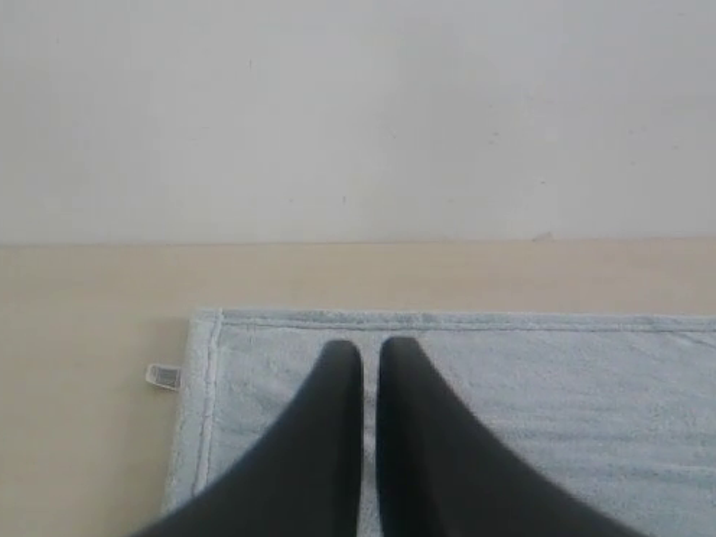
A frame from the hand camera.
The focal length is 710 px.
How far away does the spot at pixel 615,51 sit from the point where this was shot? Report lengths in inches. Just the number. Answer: 26.2
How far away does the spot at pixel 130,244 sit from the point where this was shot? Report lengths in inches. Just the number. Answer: 27.1
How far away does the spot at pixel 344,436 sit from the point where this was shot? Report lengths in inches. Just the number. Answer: 3.3
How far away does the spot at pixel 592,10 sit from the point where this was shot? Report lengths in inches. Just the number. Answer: 25.3
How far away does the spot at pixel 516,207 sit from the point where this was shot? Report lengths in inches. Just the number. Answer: 28.8
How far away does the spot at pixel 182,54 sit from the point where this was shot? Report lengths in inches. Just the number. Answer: 24.0
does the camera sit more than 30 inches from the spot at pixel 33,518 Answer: no
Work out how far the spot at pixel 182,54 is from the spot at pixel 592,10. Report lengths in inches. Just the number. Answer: 14.6
